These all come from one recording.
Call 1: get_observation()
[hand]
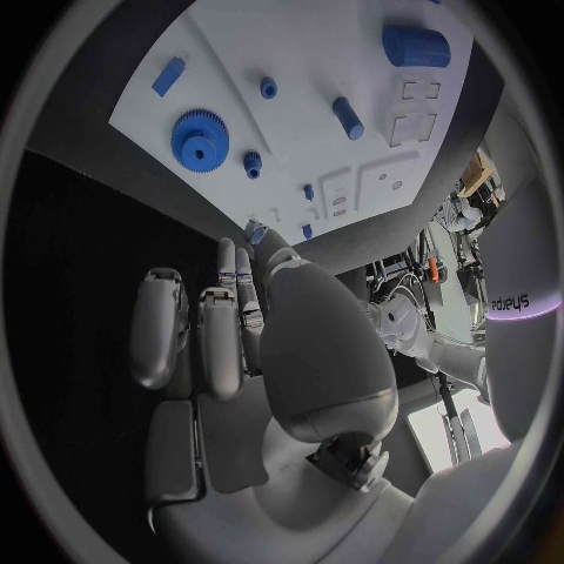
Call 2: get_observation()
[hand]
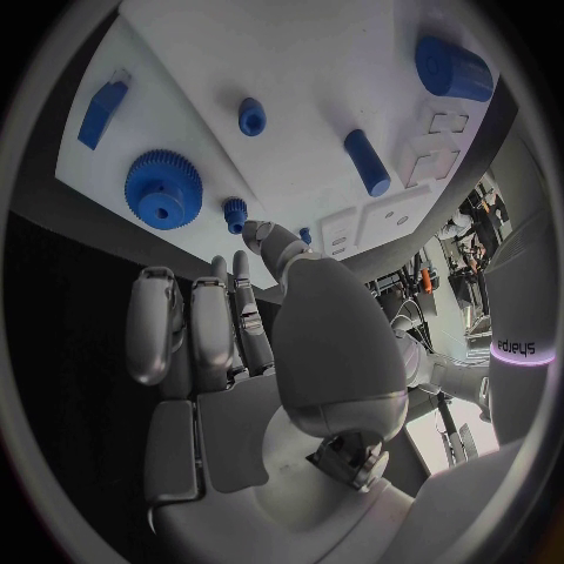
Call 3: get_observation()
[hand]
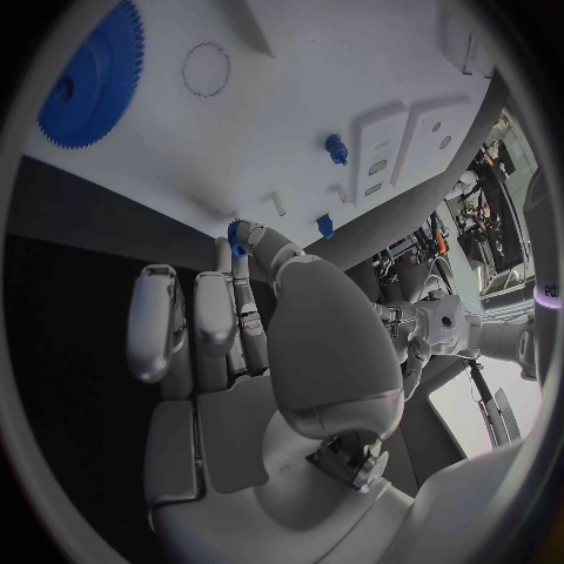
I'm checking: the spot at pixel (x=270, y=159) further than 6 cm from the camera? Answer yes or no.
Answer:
Yes.
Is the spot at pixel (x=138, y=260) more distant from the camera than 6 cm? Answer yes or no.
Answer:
Yes.
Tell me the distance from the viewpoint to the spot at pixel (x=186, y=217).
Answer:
Its depth is about 11.9 cm.
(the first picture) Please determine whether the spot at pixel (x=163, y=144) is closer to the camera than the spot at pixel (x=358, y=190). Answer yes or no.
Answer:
Yes.
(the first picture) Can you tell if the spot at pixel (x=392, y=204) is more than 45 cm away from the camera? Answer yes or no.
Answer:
No.
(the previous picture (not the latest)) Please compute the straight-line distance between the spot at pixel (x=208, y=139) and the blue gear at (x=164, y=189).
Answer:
Best guess: 3.9 cm.
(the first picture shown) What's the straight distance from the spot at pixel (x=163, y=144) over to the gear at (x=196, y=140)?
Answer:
Somewhere around 4.8 cm.
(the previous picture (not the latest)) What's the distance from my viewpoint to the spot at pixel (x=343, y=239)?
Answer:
Its depth is about 23.0 cm.
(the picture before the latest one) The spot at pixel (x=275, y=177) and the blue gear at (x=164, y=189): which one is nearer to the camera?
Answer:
It looks like the blue gear at (x=164, y=189) is nearer.
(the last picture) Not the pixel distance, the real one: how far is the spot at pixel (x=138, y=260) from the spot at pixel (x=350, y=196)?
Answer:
Straight line: 25.1 cm.
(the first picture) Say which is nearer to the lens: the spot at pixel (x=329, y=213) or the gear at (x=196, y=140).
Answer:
The gear at (x=196, y=140) is nearer.
